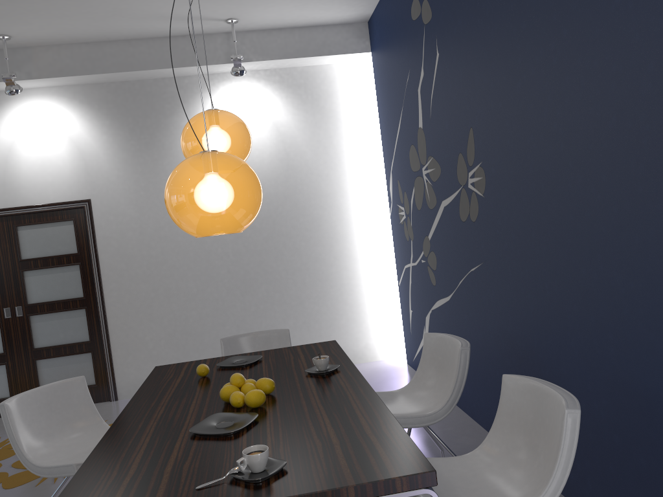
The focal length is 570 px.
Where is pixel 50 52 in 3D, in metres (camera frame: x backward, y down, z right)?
(-5.39, -1.85, -2.64)

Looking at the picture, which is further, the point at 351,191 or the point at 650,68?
the point at 351,191

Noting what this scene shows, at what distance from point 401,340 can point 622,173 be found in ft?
14.0

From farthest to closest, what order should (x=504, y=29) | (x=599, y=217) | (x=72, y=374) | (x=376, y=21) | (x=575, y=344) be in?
(x=72, y=374) → (x=376, y=21) → (x=504, y=29) → (x=575, y=344) → (x=599, y=217)

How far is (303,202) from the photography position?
19.8 feet

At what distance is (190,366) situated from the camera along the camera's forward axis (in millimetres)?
3393

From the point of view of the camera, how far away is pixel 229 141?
2.78 metres

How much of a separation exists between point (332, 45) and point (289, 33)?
0.44 meters

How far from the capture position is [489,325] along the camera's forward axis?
362 centimetres

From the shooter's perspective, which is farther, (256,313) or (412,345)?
(256,313)

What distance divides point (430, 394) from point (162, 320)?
11.4 feet

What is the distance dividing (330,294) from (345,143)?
1.61m

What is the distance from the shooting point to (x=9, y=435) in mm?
2972

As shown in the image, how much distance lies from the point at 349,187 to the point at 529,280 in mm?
3317

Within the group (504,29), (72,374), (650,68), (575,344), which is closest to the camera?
(650,68)

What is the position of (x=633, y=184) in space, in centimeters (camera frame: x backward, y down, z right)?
(-210, -24, 111)

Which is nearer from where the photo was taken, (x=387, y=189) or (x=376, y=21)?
(x=376, y=21)

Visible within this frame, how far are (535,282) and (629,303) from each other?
743 millimetres

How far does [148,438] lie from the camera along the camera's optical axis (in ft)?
7.24

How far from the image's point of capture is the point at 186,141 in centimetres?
280

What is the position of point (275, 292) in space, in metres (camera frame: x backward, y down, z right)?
(-6.03, 0.47, -0.59)

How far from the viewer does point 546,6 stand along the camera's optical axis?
2532 millimetres

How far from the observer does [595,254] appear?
2.39m
